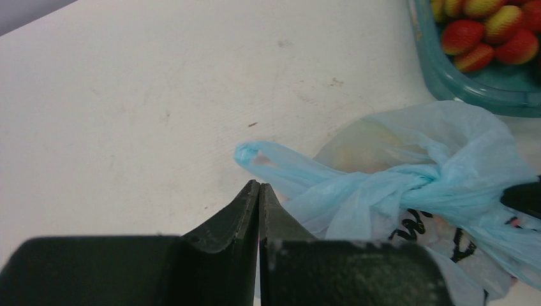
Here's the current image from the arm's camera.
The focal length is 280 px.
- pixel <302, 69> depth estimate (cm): 38.3
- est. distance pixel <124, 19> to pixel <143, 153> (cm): 24.0
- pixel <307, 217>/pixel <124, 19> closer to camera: pixel <307, 217>
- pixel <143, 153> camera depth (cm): 38.2
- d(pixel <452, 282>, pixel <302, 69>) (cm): 29.6
